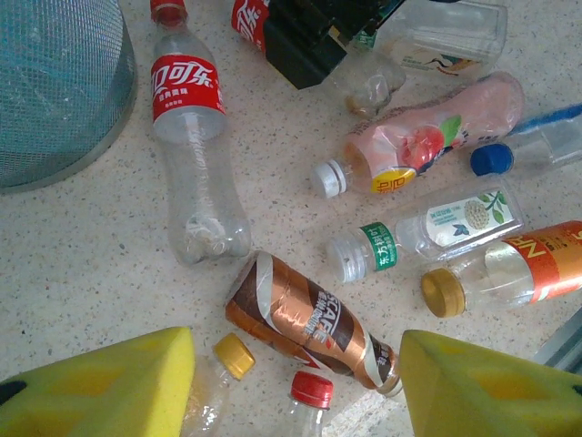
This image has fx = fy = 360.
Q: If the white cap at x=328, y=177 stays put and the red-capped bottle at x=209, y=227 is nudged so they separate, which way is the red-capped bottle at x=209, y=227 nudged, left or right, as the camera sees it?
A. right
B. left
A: B
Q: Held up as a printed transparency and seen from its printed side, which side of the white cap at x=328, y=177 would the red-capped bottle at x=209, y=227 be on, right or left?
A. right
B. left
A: B
